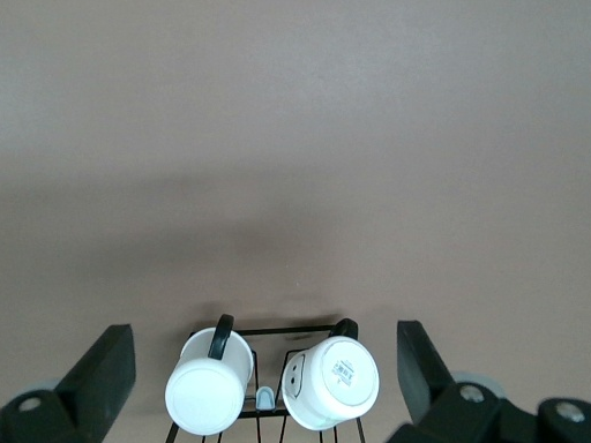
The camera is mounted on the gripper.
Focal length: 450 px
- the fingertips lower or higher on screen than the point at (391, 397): Higher.
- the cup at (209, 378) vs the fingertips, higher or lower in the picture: Lower.
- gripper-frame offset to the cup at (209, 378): Left 8.1 centimetres / down 20.6 centimetres / forward 29.9 centimetres.
